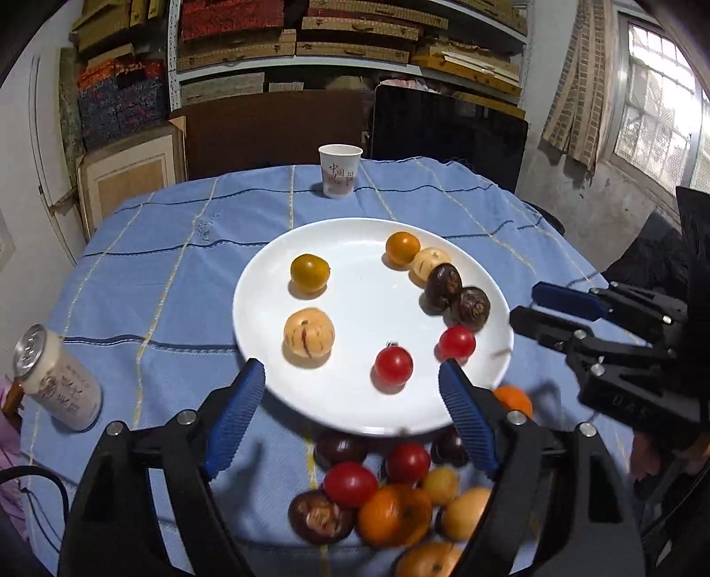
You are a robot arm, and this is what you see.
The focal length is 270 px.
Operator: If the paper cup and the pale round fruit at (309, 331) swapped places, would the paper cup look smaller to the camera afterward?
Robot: no
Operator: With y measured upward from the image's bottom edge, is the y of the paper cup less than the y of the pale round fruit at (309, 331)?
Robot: no
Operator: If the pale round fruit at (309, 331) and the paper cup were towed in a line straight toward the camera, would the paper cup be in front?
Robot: no
